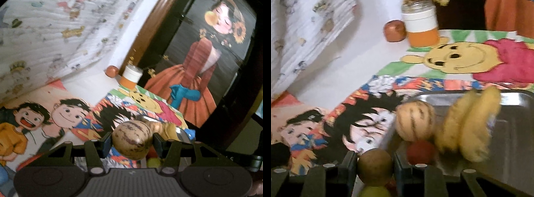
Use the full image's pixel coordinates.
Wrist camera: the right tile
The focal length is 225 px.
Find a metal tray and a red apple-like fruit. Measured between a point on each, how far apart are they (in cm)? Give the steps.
Metal tray: at (519, 136), depth ~ 21.9 cm
Red apple-like fruit: at (395, 31), depth ~ 57.6 cm
Difference in the image plane ~ 25.7 cm
Depth difference = 57.6 - 21.9 = 35.7 cm
Straight-line distance = sqrt(difference in the image plane**2 + depth difference**2) = sqrt(25.7**2 + 35.7**2) = 44.0 cm
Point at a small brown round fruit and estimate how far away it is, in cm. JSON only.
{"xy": [374, 167], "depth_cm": 12.7}
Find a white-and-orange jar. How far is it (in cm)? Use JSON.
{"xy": [422, 27], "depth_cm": 48.6}
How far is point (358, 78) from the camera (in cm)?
46.8
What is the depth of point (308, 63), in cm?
44.7
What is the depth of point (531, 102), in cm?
24.2
